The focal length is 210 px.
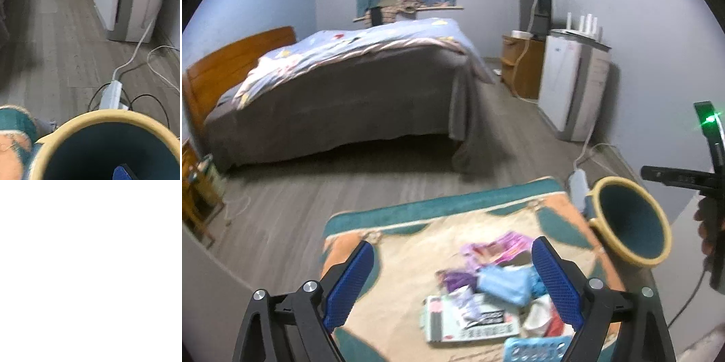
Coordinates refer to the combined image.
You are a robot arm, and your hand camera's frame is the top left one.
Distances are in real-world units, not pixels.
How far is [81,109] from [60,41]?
0.388 meters

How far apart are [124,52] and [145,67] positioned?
0.404 ft

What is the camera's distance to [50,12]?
1.123 m

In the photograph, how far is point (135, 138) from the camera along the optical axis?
1.174 ft

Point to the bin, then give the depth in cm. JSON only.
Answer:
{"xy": [113, 119], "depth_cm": 34.0}

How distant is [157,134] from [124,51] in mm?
652

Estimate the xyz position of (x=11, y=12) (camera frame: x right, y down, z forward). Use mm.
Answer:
(-428, -459, 1094)

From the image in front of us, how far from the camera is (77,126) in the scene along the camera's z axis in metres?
0.316

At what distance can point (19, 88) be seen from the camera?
27.61 inches

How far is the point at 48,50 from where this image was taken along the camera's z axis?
868 millimetres

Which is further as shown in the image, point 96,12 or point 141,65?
point 96,12

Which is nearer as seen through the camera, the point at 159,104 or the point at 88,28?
the point at 159,104

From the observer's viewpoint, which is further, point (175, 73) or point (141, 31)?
point (141, 31)

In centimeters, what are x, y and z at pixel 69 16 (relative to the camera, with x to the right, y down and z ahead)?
(-9.5, -40.6, 111.0)

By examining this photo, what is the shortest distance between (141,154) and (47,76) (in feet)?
1.626

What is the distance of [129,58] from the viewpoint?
901mm

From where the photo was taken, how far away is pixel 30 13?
3.595 ft

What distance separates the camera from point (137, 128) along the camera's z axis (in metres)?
0.346
